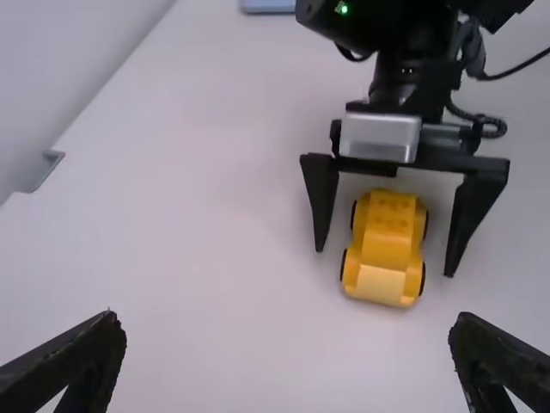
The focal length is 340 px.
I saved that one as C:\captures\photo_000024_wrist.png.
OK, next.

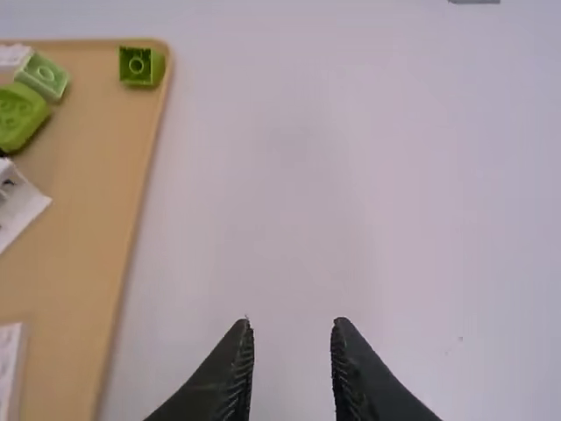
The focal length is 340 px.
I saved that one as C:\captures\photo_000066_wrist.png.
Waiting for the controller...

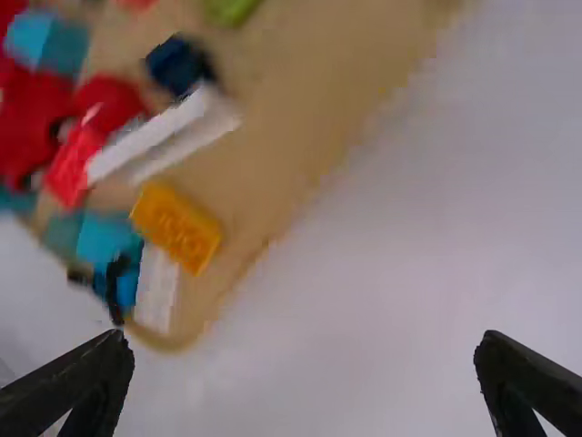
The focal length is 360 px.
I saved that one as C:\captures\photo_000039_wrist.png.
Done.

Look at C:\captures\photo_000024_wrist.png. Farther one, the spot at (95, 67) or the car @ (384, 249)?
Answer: the spot at (95, 67)
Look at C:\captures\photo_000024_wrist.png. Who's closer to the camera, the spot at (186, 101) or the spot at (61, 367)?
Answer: the spot at (61, 367)
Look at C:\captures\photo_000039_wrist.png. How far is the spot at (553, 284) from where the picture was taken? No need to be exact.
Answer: 21 cm
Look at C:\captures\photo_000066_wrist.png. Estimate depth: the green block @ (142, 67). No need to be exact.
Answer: 30 cm
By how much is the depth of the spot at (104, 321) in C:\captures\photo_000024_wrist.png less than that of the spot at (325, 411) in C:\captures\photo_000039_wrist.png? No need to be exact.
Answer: 17 cm
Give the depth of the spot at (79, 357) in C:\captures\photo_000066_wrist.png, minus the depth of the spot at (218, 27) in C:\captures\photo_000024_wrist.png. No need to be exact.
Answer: -34 cm
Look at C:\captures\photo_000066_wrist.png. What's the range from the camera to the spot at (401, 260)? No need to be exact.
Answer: 23 cm
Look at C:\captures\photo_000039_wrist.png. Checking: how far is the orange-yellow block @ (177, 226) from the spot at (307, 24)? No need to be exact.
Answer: 16 cm
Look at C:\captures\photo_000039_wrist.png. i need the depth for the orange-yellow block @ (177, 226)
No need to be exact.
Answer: 25 cm
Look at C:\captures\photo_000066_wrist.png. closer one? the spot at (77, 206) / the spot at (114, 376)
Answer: the spot at (114, 376)
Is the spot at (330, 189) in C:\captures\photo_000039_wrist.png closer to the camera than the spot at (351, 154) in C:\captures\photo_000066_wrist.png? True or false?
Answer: true
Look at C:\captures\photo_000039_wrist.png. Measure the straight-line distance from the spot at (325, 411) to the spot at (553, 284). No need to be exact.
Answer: 17 cm
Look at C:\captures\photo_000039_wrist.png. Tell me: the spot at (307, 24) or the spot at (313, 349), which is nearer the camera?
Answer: the spot at (307, 24)
